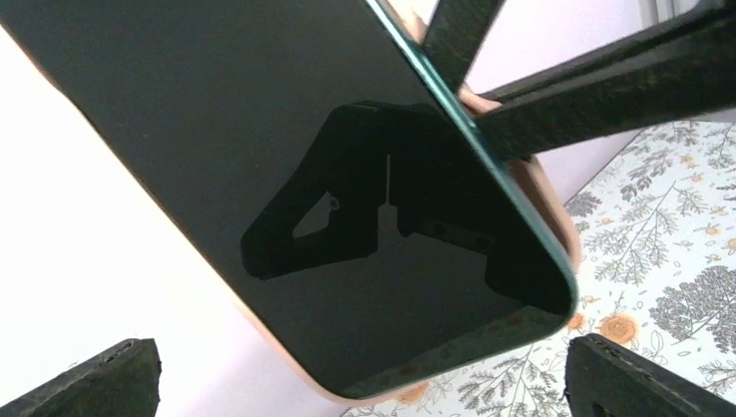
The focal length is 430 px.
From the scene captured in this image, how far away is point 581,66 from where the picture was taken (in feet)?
0.281

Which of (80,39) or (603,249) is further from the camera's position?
(603,249)

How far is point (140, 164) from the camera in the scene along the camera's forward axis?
0.312ft

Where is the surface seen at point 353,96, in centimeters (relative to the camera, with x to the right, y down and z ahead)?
(-0.3, -2.0, 7.8)

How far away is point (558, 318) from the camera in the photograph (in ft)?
0.282

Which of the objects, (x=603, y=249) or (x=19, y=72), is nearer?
(x=19, y=72)

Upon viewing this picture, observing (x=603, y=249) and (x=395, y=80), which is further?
(x=603, y=249)

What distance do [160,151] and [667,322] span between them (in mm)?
433

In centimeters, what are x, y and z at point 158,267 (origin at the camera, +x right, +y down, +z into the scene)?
(-16.6, 4.7, 33.5)

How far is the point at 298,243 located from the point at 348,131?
0.028m

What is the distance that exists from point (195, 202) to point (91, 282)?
0.919 ft

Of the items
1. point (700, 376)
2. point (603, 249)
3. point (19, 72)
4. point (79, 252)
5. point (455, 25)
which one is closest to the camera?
point (455, 25)

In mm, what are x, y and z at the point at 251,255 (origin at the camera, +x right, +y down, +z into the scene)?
(-27, 11, 99)

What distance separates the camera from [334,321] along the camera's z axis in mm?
101

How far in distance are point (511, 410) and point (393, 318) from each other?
34.2 centimetres

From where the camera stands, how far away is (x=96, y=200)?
30.1 cm

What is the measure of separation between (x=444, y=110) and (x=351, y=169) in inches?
0.82

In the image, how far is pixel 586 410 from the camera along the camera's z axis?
0.289 ft

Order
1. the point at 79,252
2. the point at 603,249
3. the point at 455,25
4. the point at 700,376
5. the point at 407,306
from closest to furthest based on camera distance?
the point at 455,25, the point at 407,306, the point at 79,252, the point at 700,376, the point at 603,249

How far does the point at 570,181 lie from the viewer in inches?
22.10

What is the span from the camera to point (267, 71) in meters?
0.080

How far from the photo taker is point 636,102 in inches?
2.61

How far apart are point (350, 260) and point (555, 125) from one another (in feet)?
0.157
